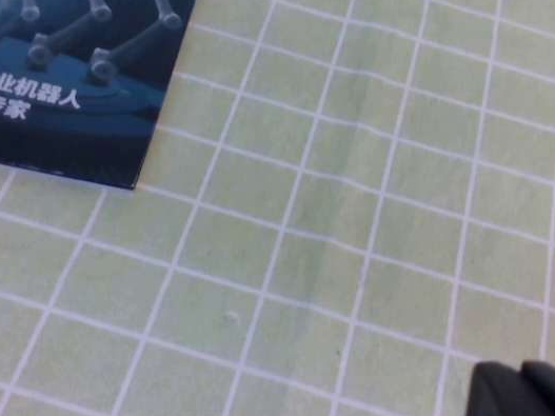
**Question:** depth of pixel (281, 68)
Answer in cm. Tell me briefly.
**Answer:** 39.9 cm from the camera.

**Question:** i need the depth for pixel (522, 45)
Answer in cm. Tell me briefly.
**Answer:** Roughly 43.2 cm from the viewpoint.

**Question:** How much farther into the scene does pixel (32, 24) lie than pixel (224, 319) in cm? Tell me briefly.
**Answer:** Pixel (32, 24) sits 7.0 cm further back.

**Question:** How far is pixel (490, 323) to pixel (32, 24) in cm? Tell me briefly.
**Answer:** That's roughly 31.2 cm.

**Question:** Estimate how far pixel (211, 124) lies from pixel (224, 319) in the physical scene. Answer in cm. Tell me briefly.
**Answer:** 11.9 cm or so.

